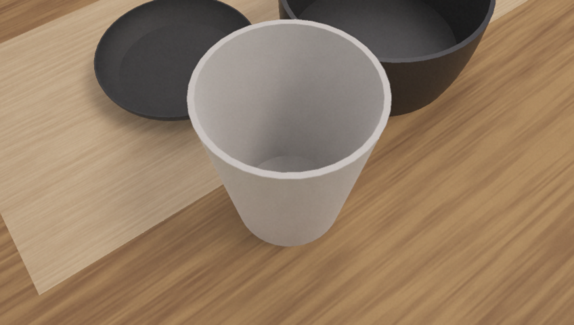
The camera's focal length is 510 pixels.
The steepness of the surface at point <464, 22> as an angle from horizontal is 81 deg.
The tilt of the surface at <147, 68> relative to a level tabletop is 0 deg.
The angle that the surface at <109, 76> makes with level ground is 41 deg.
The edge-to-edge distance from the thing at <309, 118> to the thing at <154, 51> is 3.8 cm.
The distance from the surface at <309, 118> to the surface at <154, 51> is 14.6 cm.
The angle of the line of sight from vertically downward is 32 deg.
